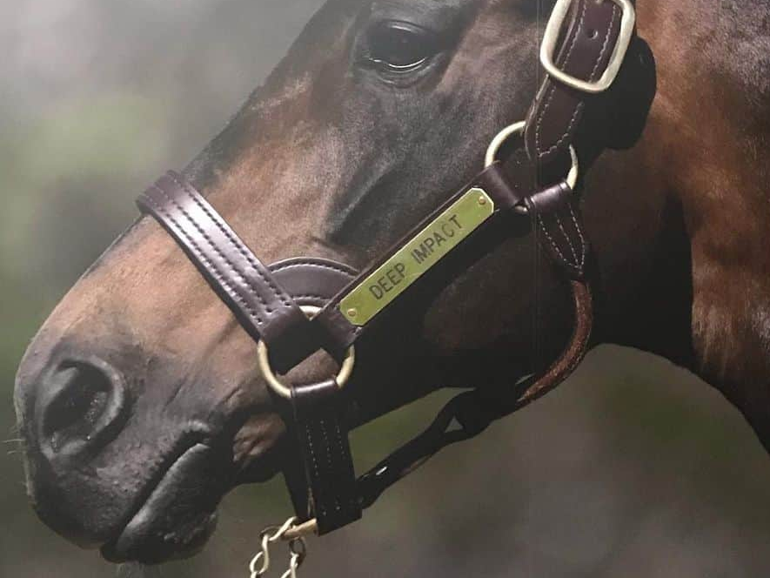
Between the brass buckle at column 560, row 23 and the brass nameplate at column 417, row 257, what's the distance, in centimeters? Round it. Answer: 18
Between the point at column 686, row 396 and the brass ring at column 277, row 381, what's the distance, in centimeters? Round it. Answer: 31
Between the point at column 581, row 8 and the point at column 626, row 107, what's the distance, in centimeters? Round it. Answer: 7
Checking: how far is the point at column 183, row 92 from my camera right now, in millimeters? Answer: 1096
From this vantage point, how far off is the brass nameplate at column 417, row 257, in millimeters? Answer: 997
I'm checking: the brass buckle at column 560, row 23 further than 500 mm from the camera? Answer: yes
